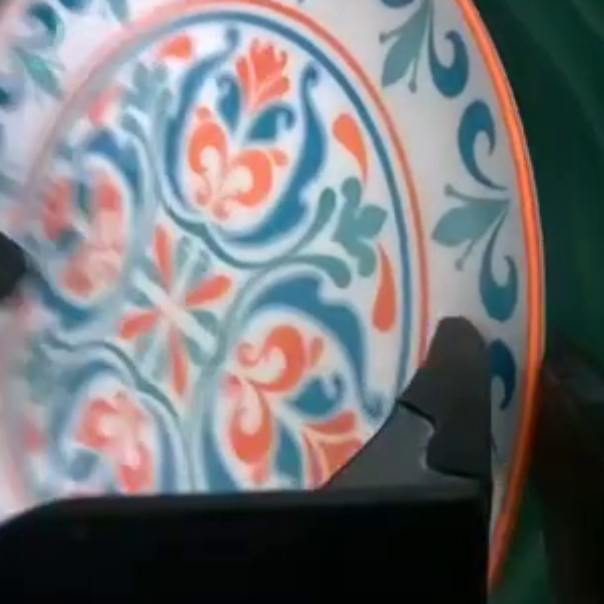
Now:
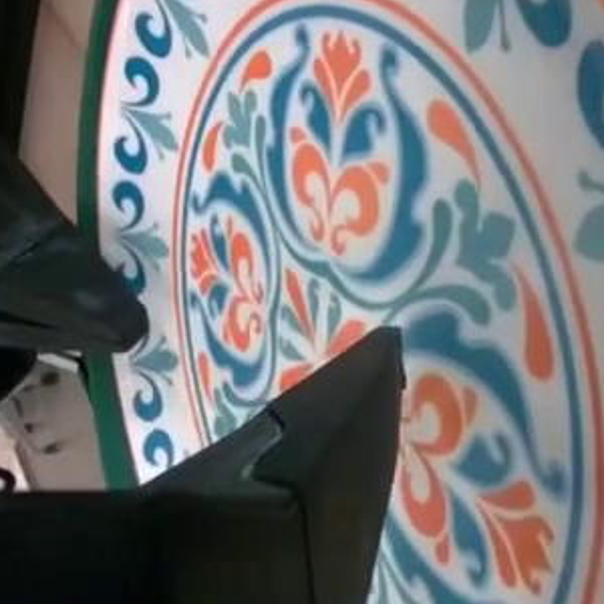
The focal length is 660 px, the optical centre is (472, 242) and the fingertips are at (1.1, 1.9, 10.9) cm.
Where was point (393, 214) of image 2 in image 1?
[283, 193]
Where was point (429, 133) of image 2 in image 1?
[332, 137]
